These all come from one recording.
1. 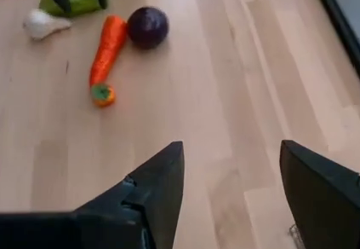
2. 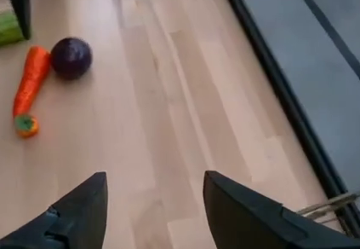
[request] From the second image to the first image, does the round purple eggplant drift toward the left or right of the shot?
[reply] right
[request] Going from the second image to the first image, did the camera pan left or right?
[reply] left
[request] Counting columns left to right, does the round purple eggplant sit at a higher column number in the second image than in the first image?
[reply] no
